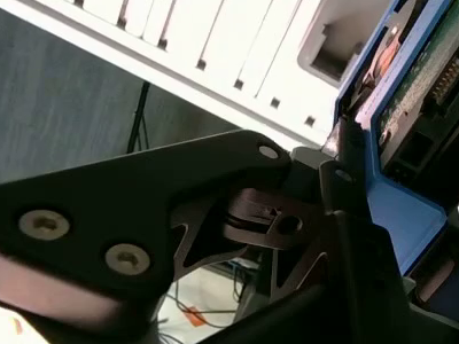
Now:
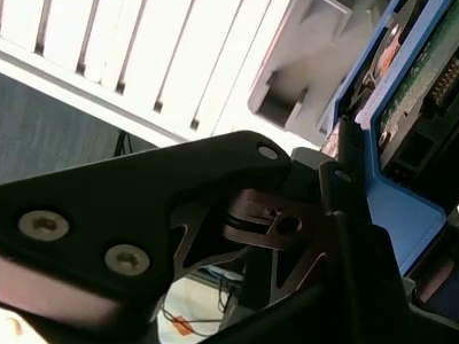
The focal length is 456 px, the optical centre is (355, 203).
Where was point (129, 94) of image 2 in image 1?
[171, 51]
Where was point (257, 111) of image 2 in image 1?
[310, 65]
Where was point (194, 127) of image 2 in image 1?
[238, 87]
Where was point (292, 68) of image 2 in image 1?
[345, 21]
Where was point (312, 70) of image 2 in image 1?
[366, 24]
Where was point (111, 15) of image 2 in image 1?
out of view
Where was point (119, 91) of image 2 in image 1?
[162, 47]
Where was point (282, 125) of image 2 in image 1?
[337, 81]
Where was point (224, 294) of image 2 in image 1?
[239, 283]
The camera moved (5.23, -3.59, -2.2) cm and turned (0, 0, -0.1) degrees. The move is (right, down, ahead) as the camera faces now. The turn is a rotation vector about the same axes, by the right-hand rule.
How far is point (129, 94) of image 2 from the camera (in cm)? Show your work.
Match in image 1: (171, 51)
Lens distortion: small
Corrected for the turn = (171, 51) rotated by (0, 0, 0.1) degrees = (171, 51)
Parallax in y = 51 − 94 = -43 px
Pixels from centre = 51 − 203 = -152 px
Depth = (focal length × move down − pixels from centre × move ahead) ÷ parallax = (456 × (-3.59) − (-152) × (-2.2)) ÷ (-43) = (-1637.04 − 334.4) ÷ (-43) = -1971.44 ÷ (-43) = 45.8 cm
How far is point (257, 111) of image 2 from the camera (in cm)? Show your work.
Match in image 1: (310, 65)
Lens distortion: small
Corrected for the turn = (310, 65) rotated by (0, 0, 0.1) degrees = (310, 65)
Parallax in x = 310 − 257 = 53 px
Pixels from centre = 310 − 355 = -45 px
Depth = (focal length × move right − pixels from centre × move ahead) ÷ parallax = (456 × 5.23 − (-45) × (-2.2)) ÷ 53 = (2384.88 − 99) ÷ 53 = 2285.88 ÷ 53 = 43.1 cm
